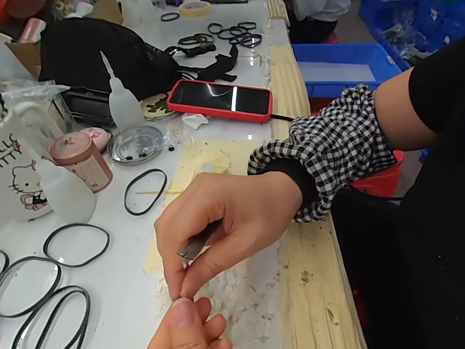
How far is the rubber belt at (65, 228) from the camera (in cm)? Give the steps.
Opposite edges: (43, 244), (109, 244)
Actual span parallel to the image plane ≈ 7.2 cm
Span in pixels = 109 - 43 = 66 px
Focal length ≈ 250 px
Distance from the camera = focal length × actual span / span in pixels = 250 × 7.2 / 66 = 27.3 cm
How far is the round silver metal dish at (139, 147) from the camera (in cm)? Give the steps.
Opposite edges: (108, 154), (163, 136)
Actual span parallel to the image plane ≈ 8.6 cm
Span in pixels = √((163 - 108)² + (154 - 136)²) = 58 px
Distance from the camera = focal length × actual span / span in pixels = 250 × 8.6 / 58 = 37.1 cm
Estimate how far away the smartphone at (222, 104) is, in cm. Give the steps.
Opposite edges: (169, 94), (272, 106)
Actual span parallel to the image plane ≈ 17.4 cm
Span in pixels = √((272 - 169)² + (106 - 94)²) = 104 px
Distance from the camera = focal length × actual span / span in pixels = 250 × 17.4 / 104 = 41.8 cm
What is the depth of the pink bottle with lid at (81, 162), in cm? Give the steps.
Opposite edges: (60, 136), (108, 185)
Actual span parallel to the image plane ≈ 8.4 cm
Span in pixels = √((108 - 60)² + (185 - 136)²) = 69 px
Distance from the camera = focal length × actual span / span in pixels = 250 × 8.4 / 69 = 30.4 cm
